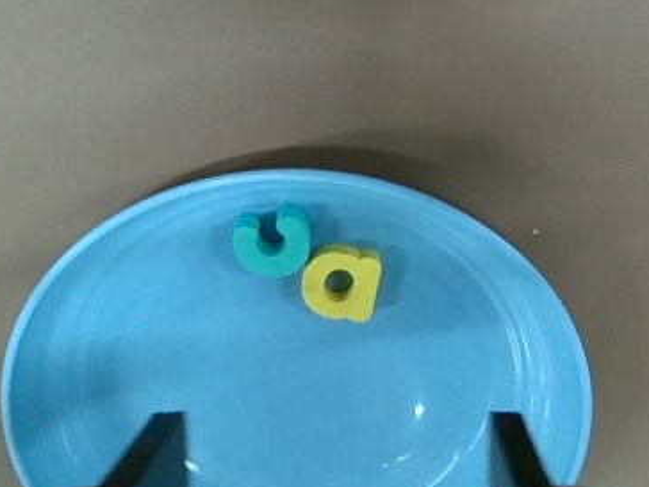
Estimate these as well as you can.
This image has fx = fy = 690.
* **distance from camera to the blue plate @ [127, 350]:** 252 mm
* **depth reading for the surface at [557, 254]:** 235 mm
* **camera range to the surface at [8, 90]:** 215 mm
